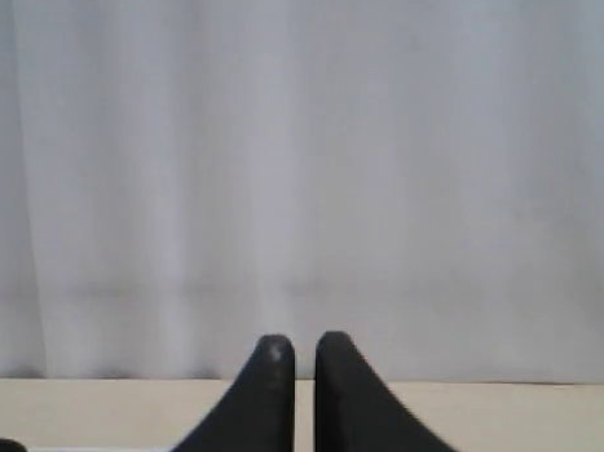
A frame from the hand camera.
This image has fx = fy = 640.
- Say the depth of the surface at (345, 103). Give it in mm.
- Roughly 661 mm
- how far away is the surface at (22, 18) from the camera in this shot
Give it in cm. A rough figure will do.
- Roughly 68 cm
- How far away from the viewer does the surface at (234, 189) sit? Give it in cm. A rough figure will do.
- Roughly 70 cm
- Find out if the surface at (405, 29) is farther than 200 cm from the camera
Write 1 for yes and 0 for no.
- 0
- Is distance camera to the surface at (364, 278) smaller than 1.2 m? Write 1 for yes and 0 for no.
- 1
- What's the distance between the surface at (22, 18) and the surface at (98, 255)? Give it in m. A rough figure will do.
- Roughly 0.27 m
